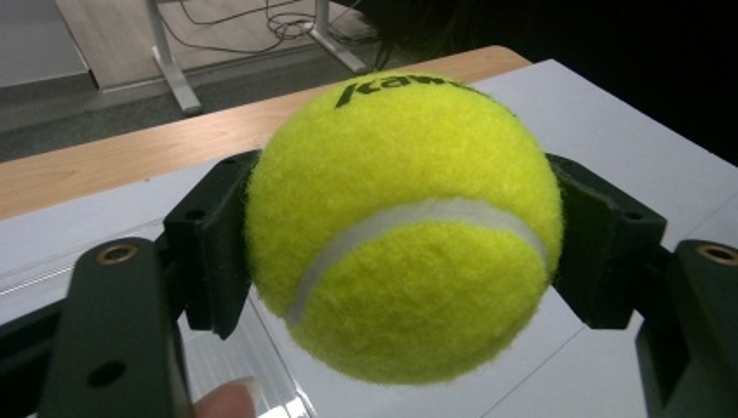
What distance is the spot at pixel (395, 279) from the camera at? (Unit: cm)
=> That's 6.7 cm.
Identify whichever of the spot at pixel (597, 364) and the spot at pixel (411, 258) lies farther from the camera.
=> The spot at pixel (597, 364), it's more distant.
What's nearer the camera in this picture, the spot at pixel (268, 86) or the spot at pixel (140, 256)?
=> Closer: the spot at pixel (140, 256)
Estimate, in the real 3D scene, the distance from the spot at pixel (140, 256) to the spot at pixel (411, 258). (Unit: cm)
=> I'd say 5.2 cm.
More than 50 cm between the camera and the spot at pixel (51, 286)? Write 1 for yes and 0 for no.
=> 0
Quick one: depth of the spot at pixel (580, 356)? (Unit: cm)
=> Roughly 26.7 cm from the viewpoint.
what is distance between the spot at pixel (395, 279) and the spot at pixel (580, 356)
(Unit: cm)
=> approx 26.5 cm
